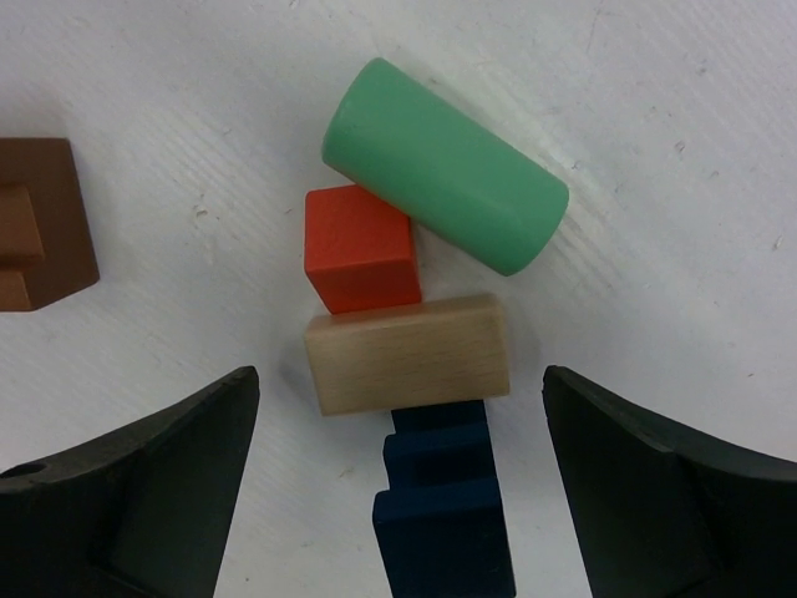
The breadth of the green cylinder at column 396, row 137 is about 27 mm.
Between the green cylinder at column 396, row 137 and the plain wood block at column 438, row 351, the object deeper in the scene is the plain wood block.
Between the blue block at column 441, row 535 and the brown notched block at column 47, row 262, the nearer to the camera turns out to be the blue block.
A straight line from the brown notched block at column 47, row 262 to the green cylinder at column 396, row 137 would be 103 mm long.
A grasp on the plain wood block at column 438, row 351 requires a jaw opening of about 31 mm.
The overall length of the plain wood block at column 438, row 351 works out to 58 mm.
